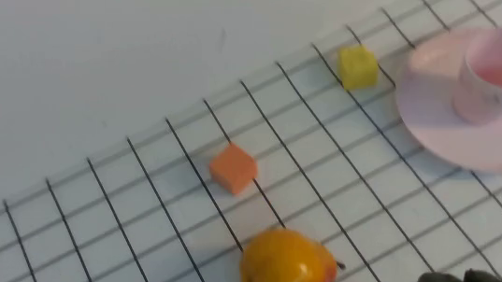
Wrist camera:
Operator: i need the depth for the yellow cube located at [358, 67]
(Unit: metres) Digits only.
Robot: 0.605
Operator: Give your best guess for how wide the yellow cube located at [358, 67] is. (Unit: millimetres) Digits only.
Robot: 41
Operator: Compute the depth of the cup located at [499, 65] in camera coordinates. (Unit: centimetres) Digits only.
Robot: 56.3
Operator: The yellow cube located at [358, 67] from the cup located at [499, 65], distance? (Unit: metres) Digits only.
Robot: 0.136
